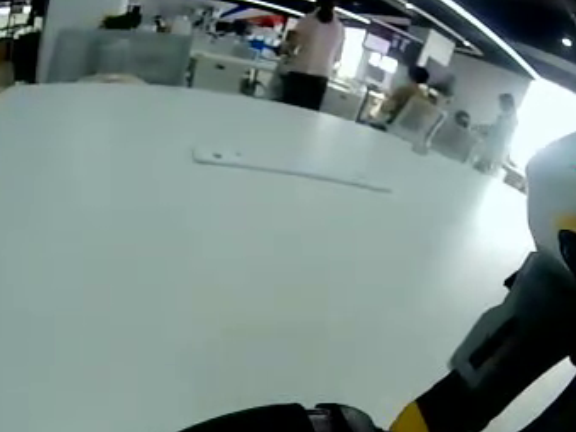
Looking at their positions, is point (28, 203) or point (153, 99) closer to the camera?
point (28, 203)

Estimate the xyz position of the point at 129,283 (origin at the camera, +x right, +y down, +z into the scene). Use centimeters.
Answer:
(-10.1, 3.9, 21.1)

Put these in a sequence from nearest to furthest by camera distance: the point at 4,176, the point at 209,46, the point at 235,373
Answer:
the point at 235,373, the point at 4,176, the point at 209,46

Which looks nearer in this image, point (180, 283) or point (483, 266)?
point (180, 283)

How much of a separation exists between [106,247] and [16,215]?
0.100m

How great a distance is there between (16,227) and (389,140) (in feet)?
3.402

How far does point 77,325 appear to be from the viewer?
169 millimetres

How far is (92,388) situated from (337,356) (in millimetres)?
143

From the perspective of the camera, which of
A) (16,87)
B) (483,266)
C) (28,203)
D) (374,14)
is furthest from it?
(374,14)

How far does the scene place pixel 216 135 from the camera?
0.552m

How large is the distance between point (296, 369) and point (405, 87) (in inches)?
141.47

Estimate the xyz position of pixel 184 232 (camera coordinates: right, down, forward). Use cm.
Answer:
(-8.3, 1.1, 28.1)

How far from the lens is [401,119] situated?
319.1 cm

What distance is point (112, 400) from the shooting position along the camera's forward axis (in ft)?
0.449

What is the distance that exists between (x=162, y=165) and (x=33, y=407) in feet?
1.012

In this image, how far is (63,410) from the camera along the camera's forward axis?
4.82 inches

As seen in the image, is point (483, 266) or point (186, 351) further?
point (483, 266)

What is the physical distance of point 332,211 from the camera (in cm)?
40.7

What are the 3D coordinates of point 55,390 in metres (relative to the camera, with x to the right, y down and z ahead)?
(-0.112, 0.075, 0.130)

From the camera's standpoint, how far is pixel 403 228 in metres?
0.437

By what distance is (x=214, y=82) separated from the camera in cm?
328.0

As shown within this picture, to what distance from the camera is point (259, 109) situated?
2.797 ft

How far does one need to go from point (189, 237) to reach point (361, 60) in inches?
174.32
